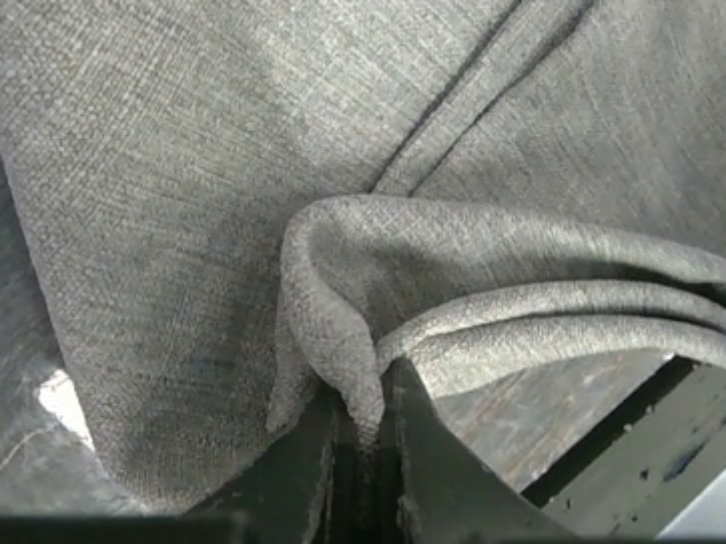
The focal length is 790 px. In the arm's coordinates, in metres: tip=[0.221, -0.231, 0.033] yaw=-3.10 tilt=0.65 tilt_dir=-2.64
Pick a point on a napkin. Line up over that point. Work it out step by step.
Napkin: at (227, 51)
Spot straight below the gripper: (300, 303)
Gap right in the image ≈ -0.011 m
Gap up in the image ≈ 0.057 m
Image right, in the arm's axes = (cos(yaw), sin(yaw)) = (cos(-3.10), sin(-3.10)) = (-0.999, -0.042)
Image up, in the arm's axes = (-sin(yaw), cos(yaw)) = (0.042, -0.999)
Move = gap right · image right + gap up · image up = -0.011 · (-0.999, -0.042) + 0.057 · (0.042, -0.999) = (0.013, -0.056) m
Target = tip + move = (0.221, -0.231) + (0.013, -0.056) = (0.234, -0.287) m
Length of the move = √(0.013² + (-0.056)²) = 0.057 m
Lined up to begin with (within 0.02 m)? 0.057 ≥ 0.02, so no
